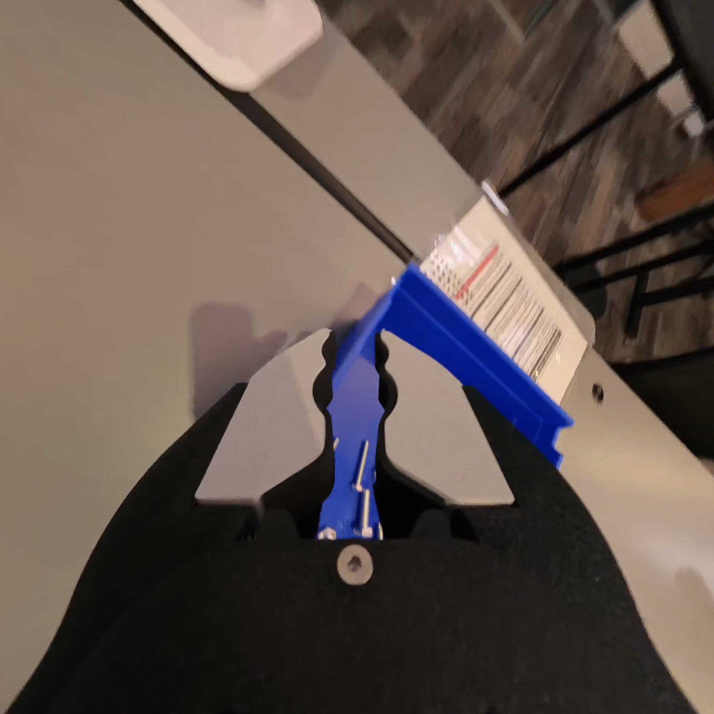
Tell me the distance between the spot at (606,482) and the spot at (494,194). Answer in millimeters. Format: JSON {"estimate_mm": 493}
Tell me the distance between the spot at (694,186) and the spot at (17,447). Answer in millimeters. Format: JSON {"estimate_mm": 3134}
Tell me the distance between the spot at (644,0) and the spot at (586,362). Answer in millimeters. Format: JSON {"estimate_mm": 3592}
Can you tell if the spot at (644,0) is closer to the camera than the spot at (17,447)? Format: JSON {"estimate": false}
